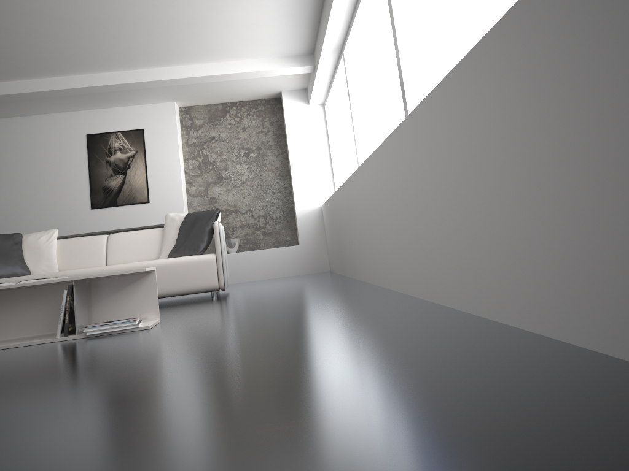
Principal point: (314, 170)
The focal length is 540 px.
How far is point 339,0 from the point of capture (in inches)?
172

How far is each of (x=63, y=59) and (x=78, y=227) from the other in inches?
96.0

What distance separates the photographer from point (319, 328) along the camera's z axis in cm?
210

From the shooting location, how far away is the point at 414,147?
8.19 ft

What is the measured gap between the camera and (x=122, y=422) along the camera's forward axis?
1.11 meters

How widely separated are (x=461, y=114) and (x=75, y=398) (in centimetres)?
145

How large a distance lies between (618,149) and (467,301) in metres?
1.09

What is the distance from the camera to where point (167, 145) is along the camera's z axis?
721 cm

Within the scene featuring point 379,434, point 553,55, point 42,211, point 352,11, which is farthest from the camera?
point 42,211

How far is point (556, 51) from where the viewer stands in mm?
1240

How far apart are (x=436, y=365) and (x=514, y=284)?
0.46 m

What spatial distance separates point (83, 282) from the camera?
9.82ft

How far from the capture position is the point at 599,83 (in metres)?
1.10

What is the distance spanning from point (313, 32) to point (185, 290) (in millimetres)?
2838

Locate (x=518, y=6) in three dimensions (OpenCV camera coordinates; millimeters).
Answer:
(525, -423, 1391)

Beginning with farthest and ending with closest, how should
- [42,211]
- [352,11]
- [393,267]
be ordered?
[42,211], [352,11], [393,267]

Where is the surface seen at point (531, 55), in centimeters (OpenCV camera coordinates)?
(54, -29, 136)

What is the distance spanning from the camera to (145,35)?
5.14 metres

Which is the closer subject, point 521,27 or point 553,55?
point 553,55

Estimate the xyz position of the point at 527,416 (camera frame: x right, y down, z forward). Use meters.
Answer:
(0.34, 0.39, 0.86)

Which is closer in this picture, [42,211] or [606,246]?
[606,246]

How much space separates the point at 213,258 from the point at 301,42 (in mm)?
2503
